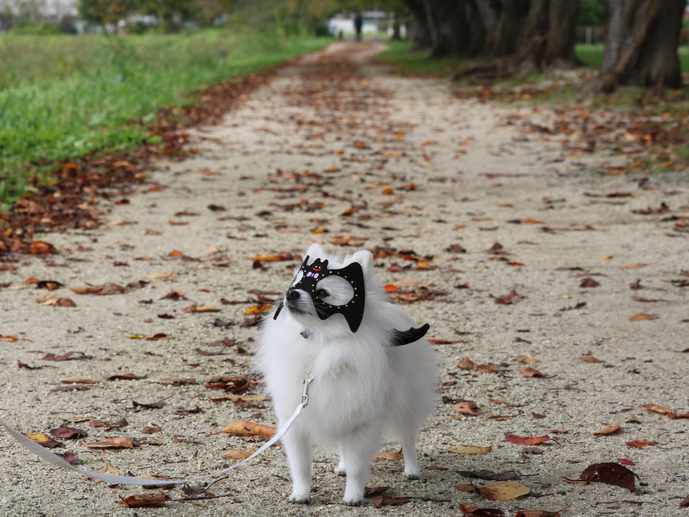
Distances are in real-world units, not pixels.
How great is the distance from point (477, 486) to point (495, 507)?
0.62 ft

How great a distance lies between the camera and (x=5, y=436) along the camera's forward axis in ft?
11.9

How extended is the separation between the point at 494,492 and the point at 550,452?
54 centimetres

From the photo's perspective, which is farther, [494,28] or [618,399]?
[494,28]

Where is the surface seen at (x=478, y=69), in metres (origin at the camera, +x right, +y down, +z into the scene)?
(3.90, -5.50, 23.17)

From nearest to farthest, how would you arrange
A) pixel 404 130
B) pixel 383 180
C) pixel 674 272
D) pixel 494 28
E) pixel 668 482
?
pixel 668 482 < pixel 674 272 < pixel 383 180 < pixel 404 130 < pixel 494 28

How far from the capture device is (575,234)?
762 centimetres

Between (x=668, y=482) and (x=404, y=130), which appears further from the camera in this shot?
(x=404, y=130)

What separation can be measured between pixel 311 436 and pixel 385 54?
44794mm

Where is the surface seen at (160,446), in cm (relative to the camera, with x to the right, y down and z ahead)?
(-83, 85, 359)

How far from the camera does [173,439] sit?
12.0 feet

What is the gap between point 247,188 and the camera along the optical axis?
32.4ft

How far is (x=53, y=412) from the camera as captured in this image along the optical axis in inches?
154

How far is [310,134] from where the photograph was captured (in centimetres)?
1467

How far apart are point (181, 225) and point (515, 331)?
3.98 meters

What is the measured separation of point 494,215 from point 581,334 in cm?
346

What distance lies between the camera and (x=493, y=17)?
25.6 metres

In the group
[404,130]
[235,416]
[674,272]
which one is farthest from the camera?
[404,130]

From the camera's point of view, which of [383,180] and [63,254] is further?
[383,180]

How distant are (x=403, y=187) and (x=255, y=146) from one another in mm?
4230

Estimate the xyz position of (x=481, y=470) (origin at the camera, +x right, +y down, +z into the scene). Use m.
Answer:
(0.58, 0.90, 3.39)

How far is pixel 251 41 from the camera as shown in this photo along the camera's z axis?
44361 mm

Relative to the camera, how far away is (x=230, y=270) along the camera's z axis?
257 inches
